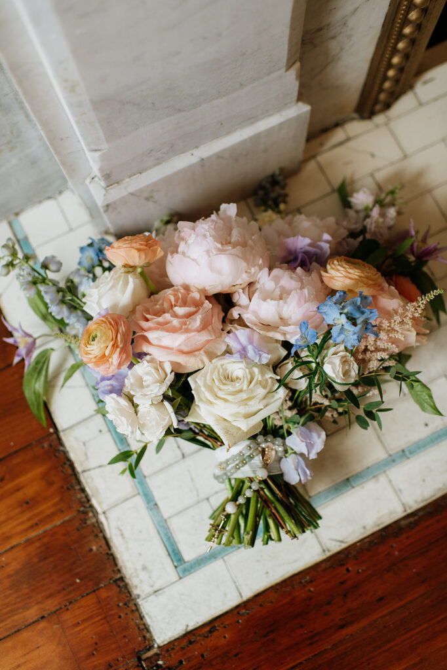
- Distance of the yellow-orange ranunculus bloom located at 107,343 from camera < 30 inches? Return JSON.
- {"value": true}
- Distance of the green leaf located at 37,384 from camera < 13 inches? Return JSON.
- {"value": false}
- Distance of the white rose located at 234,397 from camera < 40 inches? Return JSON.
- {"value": true}
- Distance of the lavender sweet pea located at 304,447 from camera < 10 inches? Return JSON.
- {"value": false}
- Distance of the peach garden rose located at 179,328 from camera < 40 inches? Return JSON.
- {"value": true}
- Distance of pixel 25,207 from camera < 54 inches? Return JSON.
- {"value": true}
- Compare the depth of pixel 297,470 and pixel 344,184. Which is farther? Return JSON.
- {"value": "pixel 344,184"}
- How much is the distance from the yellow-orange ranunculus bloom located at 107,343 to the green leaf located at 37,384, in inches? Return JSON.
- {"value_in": 10.8}
